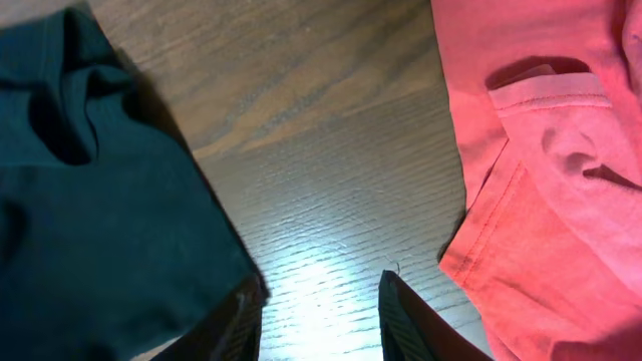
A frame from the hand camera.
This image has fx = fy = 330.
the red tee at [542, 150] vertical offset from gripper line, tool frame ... up 11 mm
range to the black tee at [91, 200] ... 258 mm
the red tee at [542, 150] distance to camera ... 179 mm
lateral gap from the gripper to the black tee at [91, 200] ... left 183 mm
